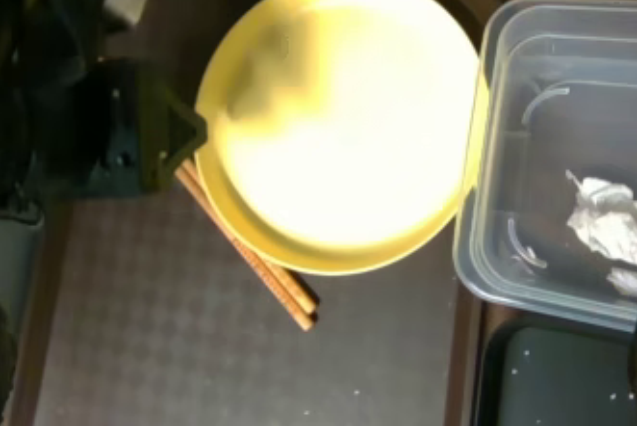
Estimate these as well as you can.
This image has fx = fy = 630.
Do you need to move left to be aligned with the round yellow plate located at [333, 105]? Answer yes or no.
No
Distance of the round yellow plate located at [333, 105] from the lens?
It's roughly 0.400 metres from the lens.
